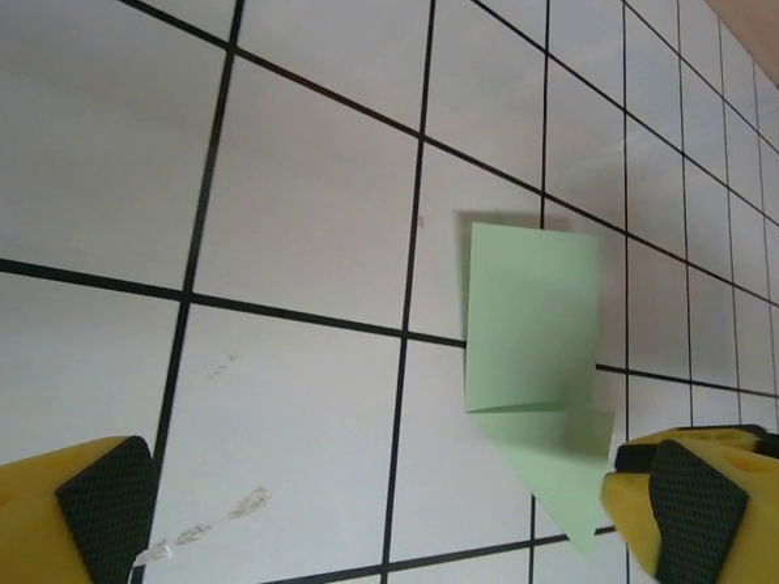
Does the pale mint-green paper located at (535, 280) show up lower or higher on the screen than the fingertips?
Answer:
higher
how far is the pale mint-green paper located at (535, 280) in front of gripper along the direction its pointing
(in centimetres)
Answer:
20.1 cm
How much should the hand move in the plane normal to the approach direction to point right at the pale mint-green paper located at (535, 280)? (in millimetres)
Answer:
right 80 mm / down 66 mm
